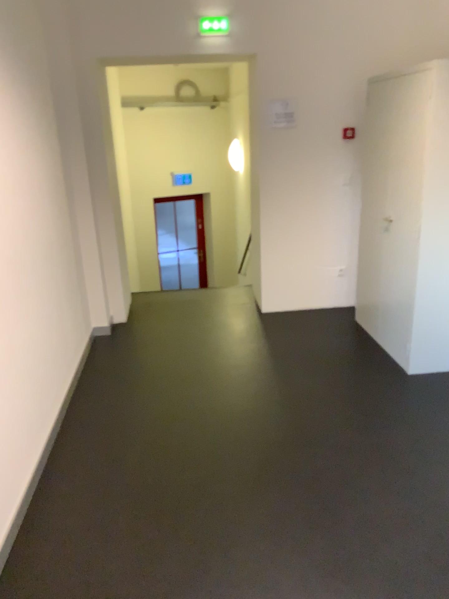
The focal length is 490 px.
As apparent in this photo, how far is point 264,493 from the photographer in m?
2.23

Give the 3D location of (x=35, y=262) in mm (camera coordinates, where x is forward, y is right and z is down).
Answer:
(2594, -1000, -164)

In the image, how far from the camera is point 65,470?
2.42 metres

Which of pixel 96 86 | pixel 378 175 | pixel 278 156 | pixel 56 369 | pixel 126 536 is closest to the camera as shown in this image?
pixel 126 536

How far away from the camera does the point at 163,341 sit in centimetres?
392

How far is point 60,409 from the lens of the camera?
2.86 meters

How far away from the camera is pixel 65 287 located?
3.23 metres

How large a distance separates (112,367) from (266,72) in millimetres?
2552

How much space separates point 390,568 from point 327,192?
304 cm

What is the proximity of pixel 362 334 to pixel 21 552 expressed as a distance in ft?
9.20

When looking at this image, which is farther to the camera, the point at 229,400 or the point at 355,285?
the point at 355,285

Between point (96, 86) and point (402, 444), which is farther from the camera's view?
point (96, 86)

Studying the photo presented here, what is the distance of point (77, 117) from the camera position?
12.0 feet

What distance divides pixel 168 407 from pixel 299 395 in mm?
813

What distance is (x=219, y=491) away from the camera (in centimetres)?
225

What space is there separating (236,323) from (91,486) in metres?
2.20

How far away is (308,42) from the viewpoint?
380 cm

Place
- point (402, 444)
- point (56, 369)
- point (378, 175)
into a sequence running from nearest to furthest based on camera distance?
point (402, 444)
point (56, 369)
point (378, 175)

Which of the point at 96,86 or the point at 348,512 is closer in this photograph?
the point at 348,512

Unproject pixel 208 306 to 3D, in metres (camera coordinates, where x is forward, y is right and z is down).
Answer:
(4.75, -0.15, 0.13)

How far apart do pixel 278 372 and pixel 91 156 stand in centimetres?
221

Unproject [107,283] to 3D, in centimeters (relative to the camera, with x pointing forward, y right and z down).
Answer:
(412, -98, -8)

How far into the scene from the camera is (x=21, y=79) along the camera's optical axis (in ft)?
8.32
